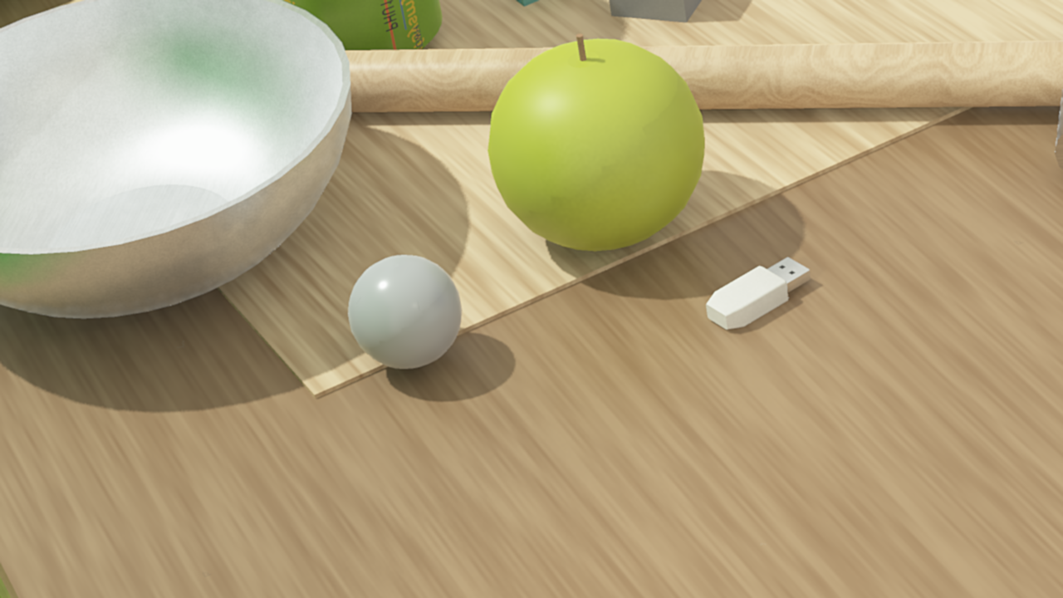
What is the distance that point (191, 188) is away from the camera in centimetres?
116.8

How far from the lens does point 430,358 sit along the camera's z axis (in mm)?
1042

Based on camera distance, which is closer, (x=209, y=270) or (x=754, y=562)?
(x=754, y=562)

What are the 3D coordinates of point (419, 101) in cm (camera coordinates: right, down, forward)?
(-4.5, -7.9, 118.3)

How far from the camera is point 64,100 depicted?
3.896 feet

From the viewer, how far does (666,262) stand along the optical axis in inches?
42.89

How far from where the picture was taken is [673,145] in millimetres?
1060

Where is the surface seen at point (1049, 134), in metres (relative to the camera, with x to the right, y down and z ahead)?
(0.197, -0.063, 1.122)

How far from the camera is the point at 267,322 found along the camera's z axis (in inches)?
42.99

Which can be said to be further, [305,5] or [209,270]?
[305,5]

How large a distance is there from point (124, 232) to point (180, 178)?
0.125 feet

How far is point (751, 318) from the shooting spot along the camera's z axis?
1050 mm

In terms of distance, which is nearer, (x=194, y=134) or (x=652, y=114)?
(x=652, y=114)

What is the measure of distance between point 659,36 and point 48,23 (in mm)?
249

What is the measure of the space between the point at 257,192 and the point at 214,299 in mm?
76

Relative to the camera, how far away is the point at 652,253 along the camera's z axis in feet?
3.59

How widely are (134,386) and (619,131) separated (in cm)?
20.0
